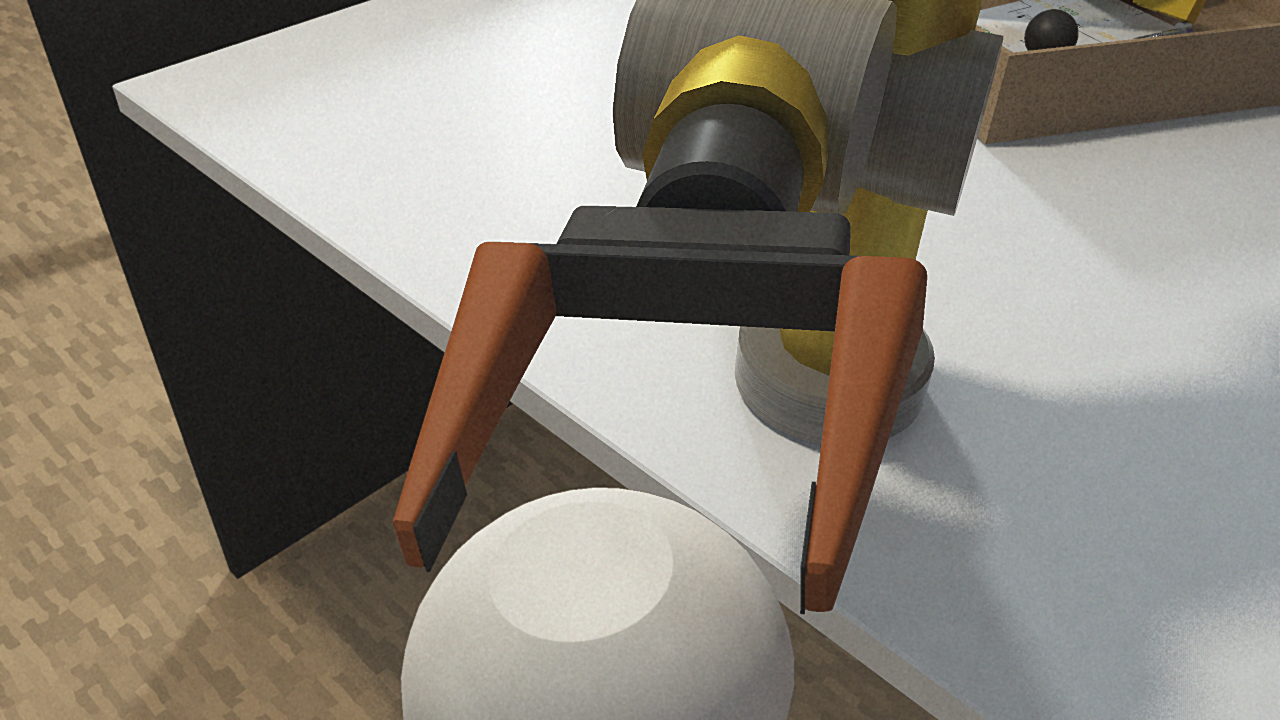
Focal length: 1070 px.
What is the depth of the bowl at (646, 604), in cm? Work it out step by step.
Physical size ≈ 7.6 cm
Opposite edges: (420, 604), (779, 604)
Size in the image = 779 - 420 = 359 px
Distance = focal length × physical size / size in the image = 1070 × 7.6 / 359 = 22.7 cm
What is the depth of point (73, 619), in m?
1.364
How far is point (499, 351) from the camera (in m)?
0.293
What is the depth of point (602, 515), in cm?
23.0
